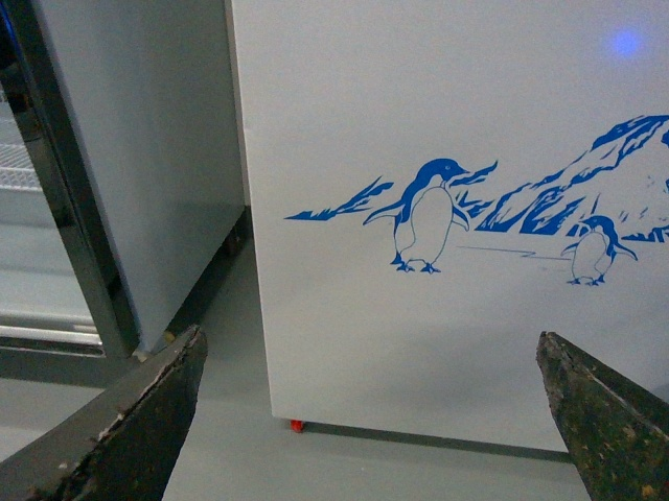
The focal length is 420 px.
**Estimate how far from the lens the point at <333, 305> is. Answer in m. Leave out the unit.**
0.477

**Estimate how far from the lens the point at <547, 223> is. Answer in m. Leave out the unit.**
0.392

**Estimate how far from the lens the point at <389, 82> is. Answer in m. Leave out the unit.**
0.345

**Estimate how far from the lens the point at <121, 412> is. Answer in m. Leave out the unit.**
0.069

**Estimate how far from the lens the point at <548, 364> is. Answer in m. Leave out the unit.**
0.096

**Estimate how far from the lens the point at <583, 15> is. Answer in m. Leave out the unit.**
0.308

